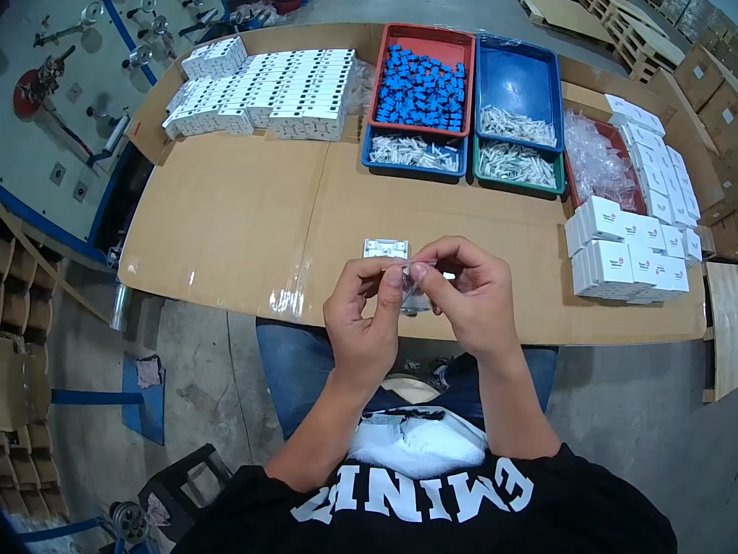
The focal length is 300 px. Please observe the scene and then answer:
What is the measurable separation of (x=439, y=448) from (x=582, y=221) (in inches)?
20.90

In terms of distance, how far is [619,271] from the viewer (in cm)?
43.8

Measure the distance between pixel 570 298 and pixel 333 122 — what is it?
2.194ft

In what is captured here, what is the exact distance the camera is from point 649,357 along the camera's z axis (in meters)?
1.09

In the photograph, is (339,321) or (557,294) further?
(557,294)

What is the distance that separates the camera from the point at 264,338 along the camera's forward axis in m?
0.63

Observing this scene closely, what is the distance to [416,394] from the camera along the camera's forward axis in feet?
1.99

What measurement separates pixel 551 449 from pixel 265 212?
27.83 inches

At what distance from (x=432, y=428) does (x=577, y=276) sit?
44.2 centimetres

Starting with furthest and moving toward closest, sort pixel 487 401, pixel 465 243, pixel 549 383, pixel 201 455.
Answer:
pixel 201 455
pixel 549 383
pixel 487 401
pixel 465 243

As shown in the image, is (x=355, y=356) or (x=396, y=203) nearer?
(x=355, y=356)

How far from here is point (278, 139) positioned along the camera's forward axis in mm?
720

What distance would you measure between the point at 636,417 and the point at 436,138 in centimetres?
172.3

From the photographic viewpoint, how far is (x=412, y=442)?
1.287ft

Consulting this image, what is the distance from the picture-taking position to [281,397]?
540 millimetres

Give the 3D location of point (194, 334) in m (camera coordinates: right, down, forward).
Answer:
(-0.887, 0.298, 1.335)

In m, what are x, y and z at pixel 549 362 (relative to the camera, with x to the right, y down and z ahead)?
(0.376, 0.186, 0.541)

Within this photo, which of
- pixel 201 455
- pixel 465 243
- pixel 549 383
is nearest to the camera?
pixel 465 243

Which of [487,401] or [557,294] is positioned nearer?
[487,401]

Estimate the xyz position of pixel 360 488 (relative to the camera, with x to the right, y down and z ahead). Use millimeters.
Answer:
(-15, 233, 276)

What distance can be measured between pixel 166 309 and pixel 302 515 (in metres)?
1.51

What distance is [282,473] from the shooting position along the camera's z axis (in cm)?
32.1

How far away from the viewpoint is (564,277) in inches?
22.48
